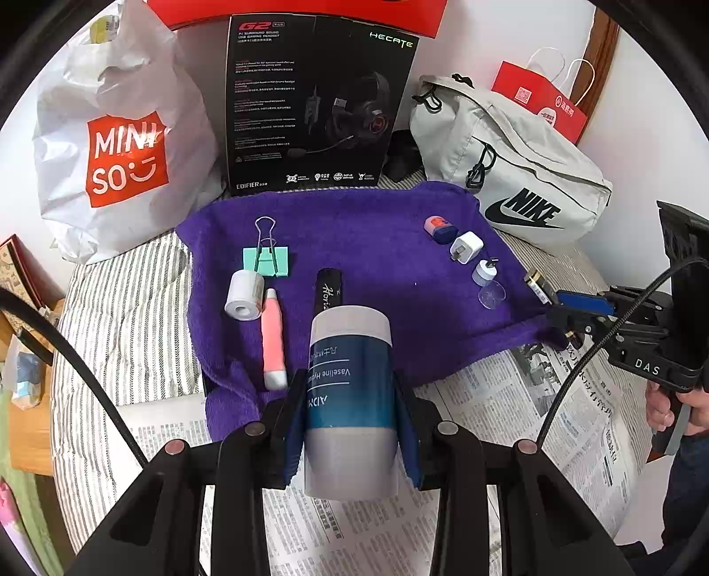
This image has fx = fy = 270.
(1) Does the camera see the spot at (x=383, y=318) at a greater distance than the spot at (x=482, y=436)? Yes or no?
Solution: No.
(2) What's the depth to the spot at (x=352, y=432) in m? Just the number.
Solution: 0.085
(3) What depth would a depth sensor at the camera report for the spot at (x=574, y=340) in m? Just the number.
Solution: 0.166
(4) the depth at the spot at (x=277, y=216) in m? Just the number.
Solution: 0.266
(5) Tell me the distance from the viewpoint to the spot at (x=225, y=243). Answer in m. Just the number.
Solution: 0.237
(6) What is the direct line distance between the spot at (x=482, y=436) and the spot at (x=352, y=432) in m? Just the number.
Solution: 0.163
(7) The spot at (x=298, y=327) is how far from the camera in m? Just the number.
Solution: 0.215
